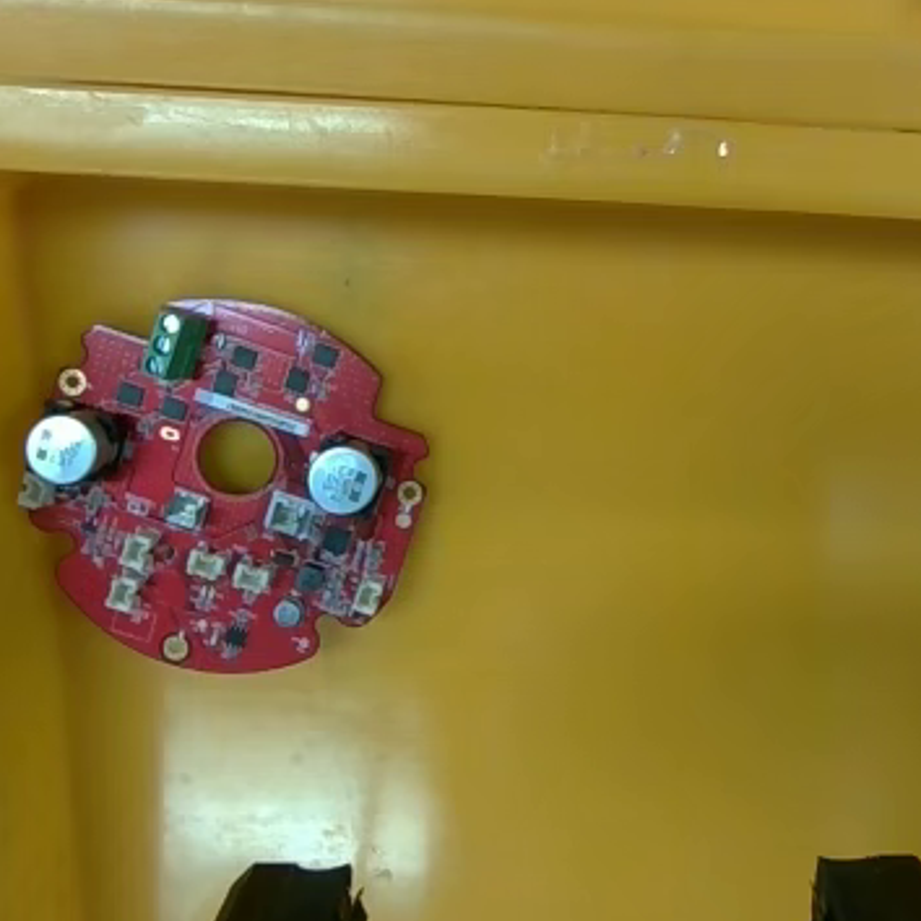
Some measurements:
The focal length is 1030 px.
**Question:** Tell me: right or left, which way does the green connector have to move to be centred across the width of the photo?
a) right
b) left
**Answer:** a

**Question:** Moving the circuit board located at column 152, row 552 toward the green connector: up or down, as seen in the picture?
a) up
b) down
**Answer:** a

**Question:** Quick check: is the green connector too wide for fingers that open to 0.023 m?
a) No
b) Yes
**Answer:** a

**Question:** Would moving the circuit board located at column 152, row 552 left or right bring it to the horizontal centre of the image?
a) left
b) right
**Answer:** b

